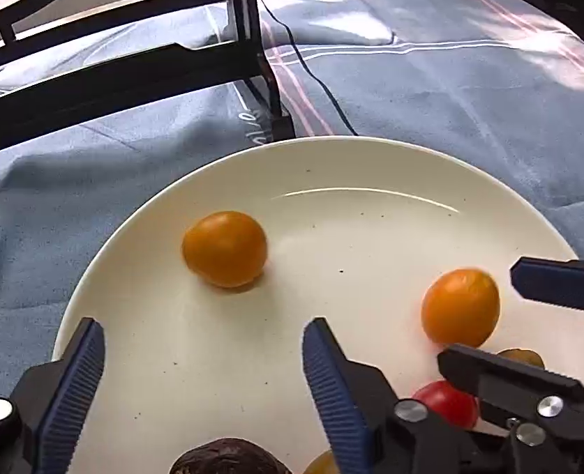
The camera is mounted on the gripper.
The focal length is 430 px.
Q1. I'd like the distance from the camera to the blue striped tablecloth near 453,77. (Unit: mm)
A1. 365mm

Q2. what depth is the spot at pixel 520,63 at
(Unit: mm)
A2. 385mm

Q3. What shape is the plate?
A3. Round

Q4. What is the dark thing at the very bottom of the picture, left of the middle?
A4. It is a dark brown, wrinkled, rounded object, only partly in view.

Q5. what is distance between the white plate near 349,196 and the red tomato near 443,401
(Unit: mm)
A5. 130mm

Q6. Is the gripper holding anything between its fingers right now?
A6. No, there is nothing held between its fingers.

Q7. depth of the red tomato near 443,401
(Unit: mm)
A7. 149mm

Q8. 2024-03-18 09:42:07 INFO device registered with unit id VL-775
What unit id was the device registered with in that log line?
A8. VL-775

